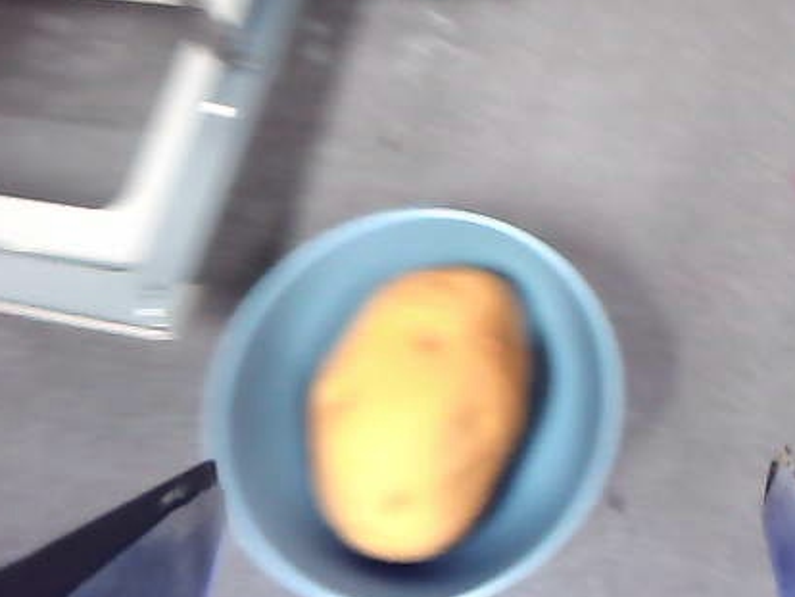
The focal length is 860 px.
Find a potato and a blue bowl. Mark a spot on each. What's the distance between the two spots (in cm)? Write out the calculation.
Potato: at (417, 396), depth ≈ 25.3 cm
Blue bowl: at (285, 325), depth ≈ 28.3 cm
Offset in the image plane ≈ 5.0 cm
Depth offset = 28.3 - 25.3 = 3.0 cm
Straight-line distance = sqrt(offset in the image plane^2 + depth offset^2) = sqrt(5.0^2 + 3.0^2) = 5.8 cm
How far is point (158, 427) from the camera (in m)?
0.324
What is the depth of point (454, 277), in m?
0.278
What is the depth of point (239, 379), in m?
0.270
